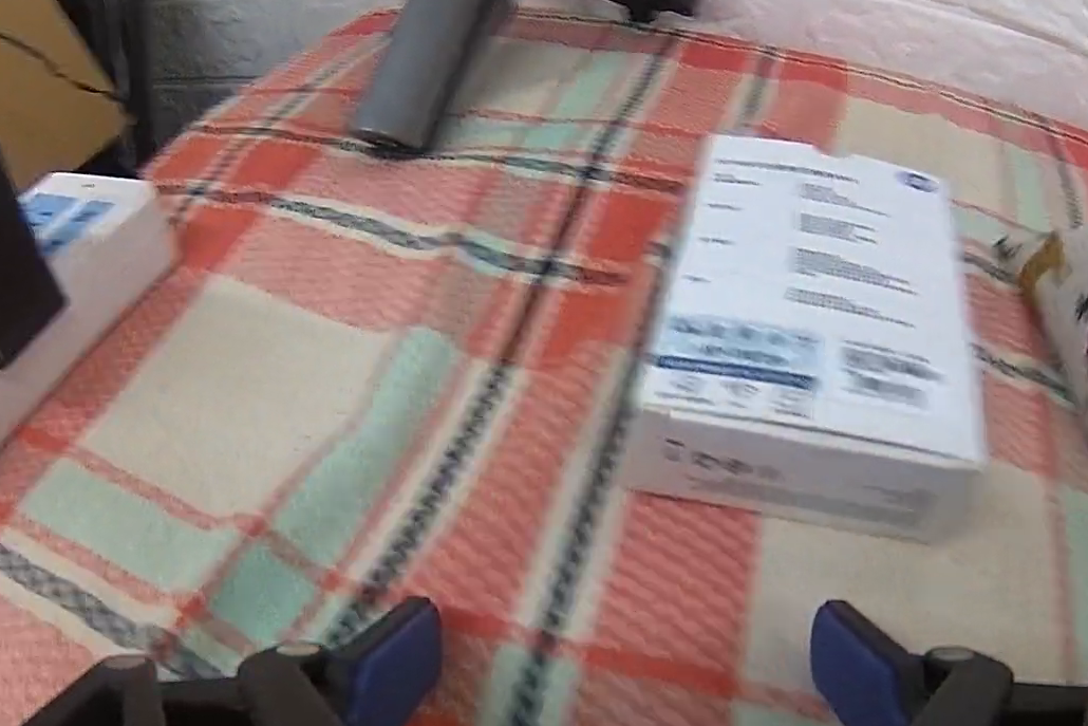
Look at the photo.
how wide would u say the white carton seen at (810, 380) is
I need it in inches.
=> Something like 2.9 in.
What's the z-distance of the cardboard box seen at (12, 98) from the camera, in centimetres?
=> 28.6 cm from the camera.
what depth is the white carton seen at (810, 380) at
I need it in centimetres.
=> About 16.1 cm.
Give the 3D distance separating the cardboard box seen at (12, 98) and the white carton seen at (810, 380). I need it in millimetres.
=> It comes to 405 mm.
